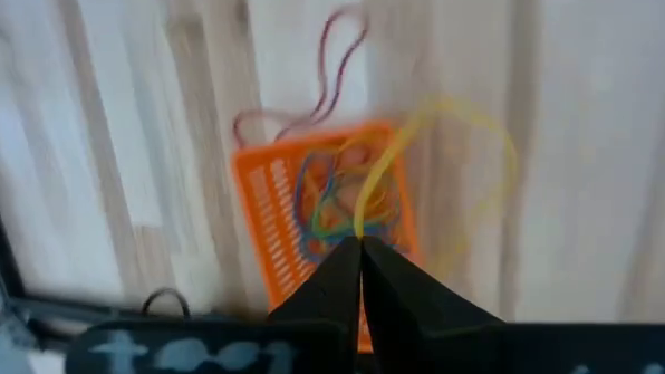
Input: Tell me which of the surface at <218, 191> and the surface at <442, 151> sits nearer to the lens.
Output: the surface at <442, 151>
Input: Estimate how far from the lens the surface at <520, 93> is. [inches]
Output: 8.7 in
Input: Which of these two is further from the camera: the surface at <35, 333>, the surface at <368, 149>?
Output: the surface at <35, 333>
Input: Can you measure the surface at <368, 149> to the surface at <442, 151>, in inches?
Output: 2.0 in
